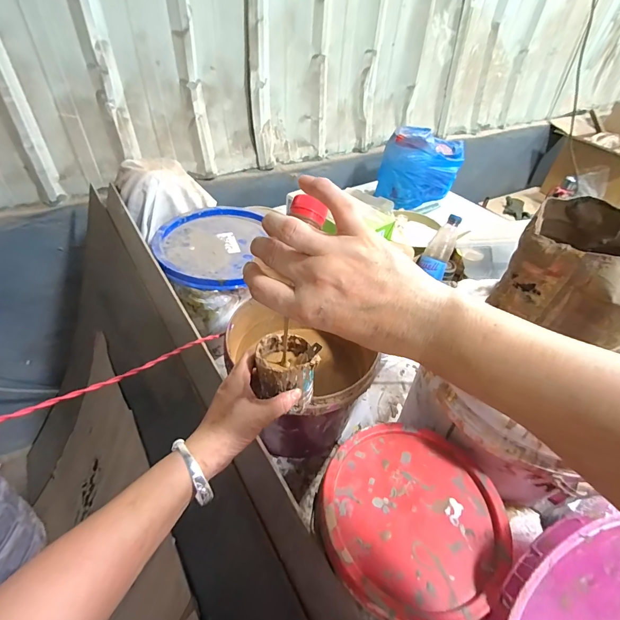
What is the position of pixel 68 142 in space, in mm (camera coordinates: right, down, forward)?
(-633, -439, 931)

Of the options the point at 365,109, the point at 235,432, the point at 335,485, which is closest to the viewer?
the point at 235,432

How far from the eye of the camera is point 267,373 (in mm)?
372

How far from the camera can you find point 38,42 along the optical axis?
0.801m

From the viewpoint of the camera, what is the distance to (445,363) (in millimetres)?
211

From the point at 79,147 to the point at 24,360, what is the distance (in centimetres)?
75.9

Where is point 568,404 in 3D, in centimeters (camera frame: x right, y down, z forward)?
(12.8, 4.6, 17.6)

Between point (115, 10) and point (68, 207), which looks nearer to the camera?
point (115, 10)

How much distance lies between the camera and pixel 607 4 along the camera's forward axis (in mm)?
1824

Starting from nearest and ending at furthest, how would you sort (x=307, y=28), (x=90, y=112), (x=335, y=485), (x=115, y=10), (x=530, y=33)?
(x=335, y=485) → (x=115, y=10) → (x=90, y=112) → (x=307, y=28) → (x=530, y=33)

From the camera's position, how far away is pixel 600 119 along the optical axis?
2.139 metres

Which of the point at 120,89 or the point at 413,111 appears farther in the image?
the point at 413,111

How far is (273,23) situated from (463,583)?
1.299 m

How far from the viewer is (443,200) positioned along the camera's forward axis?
1.352 meters

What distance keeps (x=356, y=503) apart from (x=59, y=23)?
3.697ft

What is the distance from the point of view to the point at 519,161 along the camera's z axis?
2.058 meters

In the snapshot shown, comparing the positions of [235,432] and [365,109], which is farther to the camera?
[365,109]

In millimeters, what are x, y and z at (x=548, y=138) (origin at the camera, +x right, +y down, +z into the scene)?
(1390, -998, 2074)

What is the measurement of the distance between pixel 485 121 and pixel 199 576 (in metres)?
2.057

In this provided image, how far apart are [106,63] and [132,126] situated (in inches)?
5.86

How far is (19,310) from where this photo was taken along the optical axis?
111.9 cm

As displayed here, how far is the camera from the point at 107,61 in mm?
880

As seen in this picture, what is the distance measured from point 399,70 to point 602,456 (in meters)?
1.539
